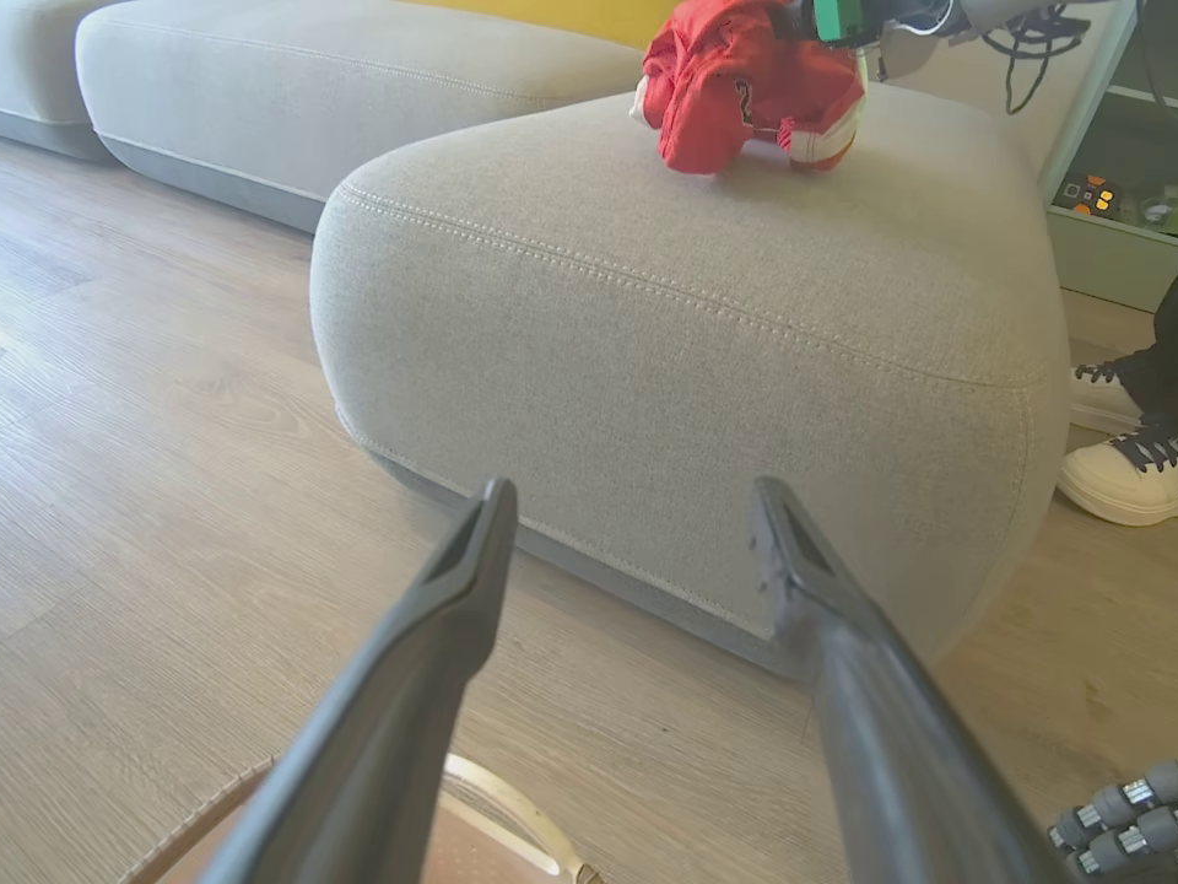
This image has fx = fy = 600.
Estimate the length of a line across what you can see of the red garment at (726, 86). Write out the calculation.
Real size ~ 16.1 cm
Edges: (638, 86), (864, 86)
Apparent size = 864 - 638 = 226 px
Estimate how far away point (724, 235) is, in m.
0.383
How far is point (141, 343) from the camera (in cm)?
79.9
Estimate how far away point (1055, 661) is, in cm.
59.4
